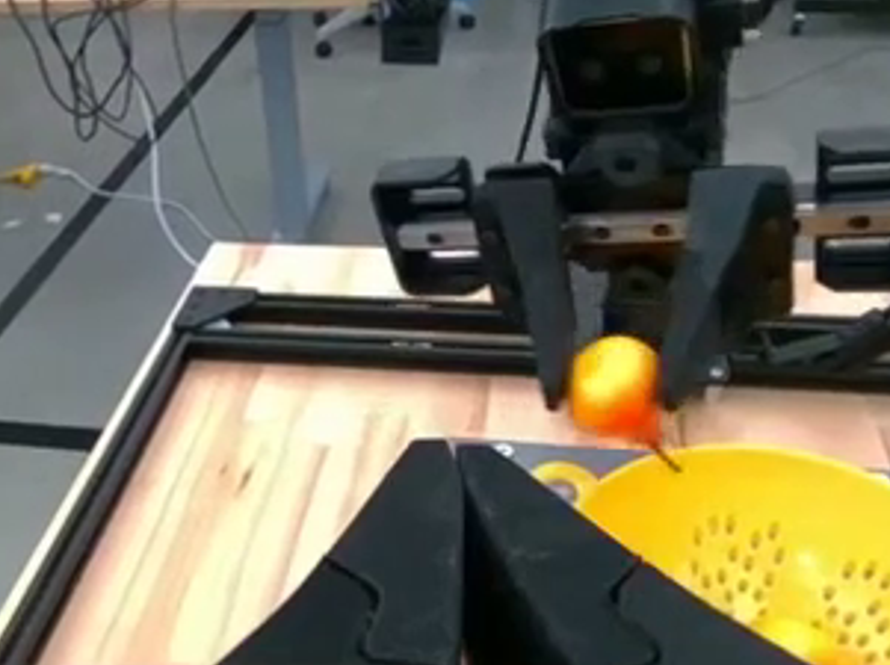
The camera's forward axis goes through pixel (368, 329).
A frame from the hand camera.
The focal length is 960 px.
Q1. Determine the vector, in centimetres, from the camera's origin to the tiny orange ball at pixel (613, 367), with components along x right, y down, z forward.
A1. [6.9, 1.1, 27.1]

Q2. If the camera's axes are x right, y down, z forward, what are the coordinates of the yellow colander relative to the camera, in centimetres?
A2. [15.5, 7.6, 36.0]

